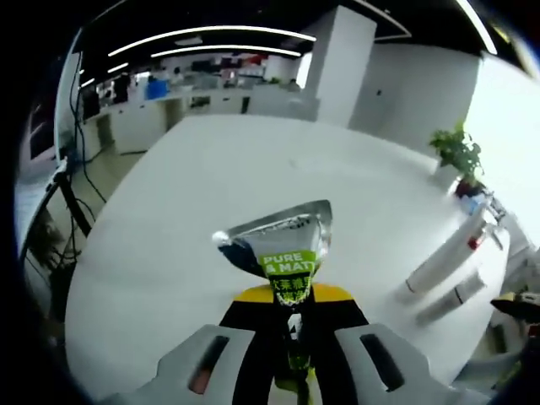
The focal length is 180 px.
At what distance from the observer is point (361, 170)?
0.52 m

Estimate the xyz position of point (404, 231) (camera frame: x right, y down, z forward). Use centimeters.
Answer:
(25.4, 5.2, 32.3)

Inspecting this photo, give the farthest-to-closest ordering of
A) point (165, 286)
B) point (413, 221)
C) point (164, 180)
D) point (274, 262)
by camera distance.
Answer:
point (413, 221), point (164, 180), point (165, 286), point (274, 262)

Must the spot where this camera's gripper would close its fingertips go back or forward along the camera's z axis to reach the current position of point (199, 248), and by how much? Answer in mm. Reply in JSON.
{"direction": "forward", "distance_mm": 94}

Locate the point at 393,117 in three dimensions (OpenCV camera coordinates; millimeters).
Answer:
(1675, -1404, 2183)

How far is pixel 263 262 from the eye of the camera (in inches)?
4.26

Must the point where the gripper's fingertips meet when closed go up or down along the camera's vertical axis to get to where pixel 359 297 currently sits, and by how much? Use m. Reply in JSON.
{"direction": "down", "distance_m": 0.067}

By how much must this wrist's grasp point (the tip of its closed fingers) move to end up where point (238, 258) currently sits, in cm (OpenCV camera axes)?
(-3.1, -1.5, -0.8)

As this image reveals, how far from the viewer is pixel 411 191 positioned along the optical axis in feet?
1.62

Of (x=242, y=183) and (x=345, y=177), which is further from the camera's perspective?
(x=345, y=177)

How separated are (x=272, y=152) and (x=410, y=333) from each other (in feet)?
1.70

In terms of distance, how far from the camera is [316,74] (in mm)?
2049

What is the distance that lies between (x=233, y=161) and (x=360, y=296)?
39.0 centimetres

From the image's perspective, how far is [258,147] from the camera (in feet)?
1.67

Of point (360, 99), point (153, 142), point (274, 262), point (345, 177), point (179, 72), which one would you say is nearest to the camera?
point (274, 262)

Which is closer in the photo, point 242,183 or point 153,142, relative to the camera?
point 242,183

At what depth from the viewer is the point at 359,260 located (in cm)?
24.9

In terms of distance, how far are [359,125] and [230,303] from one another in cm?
336.0

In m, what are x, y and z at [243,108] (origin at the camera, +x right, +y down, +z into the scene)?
(-0.507, -1.159, 1.828)

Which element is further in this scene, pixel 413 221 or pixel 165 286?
pixel 413 221

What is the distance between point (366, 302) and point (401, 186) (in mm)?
457

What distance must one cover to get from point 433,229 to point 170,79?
5146 millimetres

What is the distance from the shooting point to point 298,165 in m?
0.45

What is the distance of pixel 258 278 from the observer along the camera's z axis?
20.4 centimetres

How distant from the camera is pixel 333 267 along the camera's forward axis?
0.23 metres

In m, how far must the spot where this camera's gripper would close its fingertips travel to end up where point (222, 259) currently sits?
0.12

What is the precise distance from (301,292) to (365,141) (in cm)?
96.8
